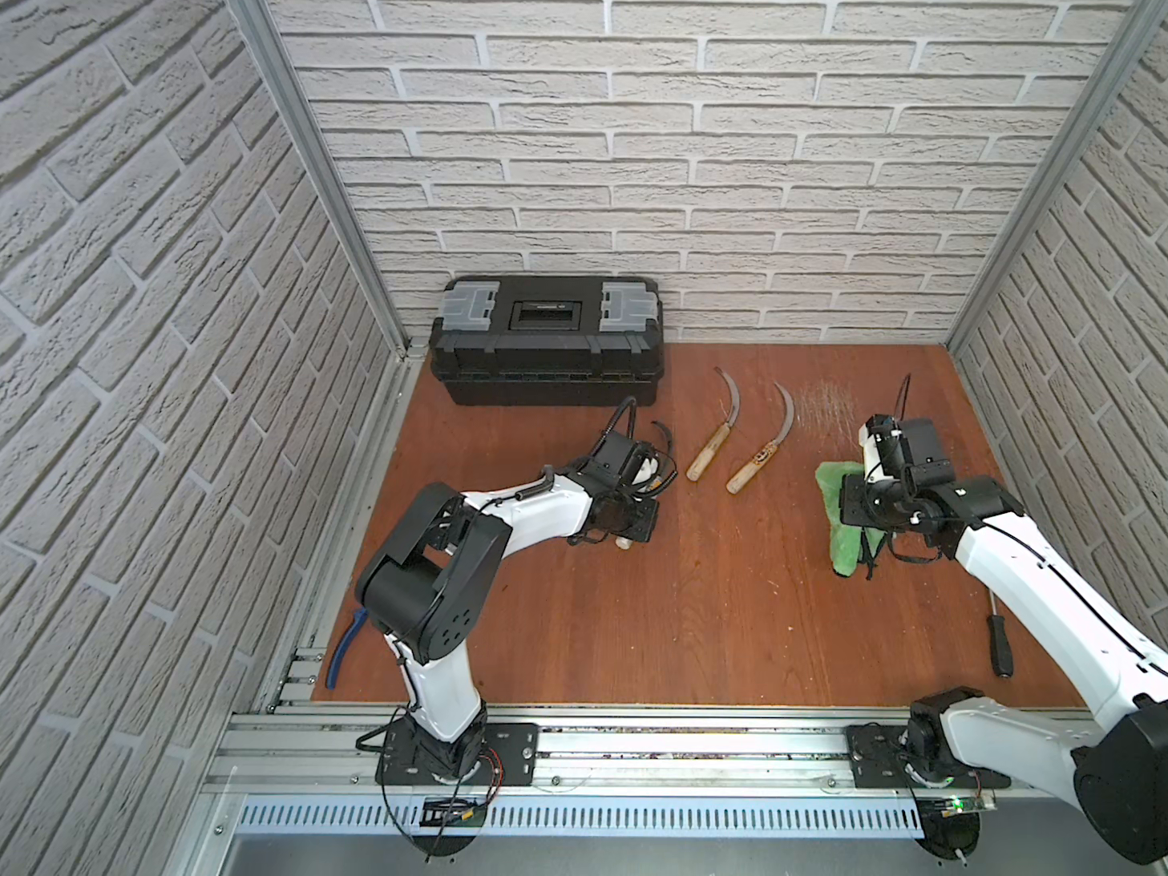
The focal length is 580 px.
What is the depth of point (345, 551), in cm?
95.9
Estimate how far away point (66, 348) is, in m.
0.541
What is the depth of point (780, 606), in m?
0.888
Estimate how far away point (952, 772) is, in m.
0.692
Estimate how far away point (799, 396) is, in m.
1.146
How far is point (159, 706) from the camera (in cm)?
66.0
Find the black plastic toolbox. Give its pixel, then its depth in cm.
(548, 340), 99.8 cm
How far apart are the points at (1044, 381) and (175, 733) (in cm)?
134.3
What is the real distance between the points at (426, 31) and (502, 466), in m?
0.683
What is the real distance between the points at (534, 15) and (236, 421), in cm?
68.0
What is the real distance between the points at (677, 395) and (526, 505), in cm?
59.7
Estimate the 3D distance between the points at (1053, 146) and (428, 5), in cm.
96.8
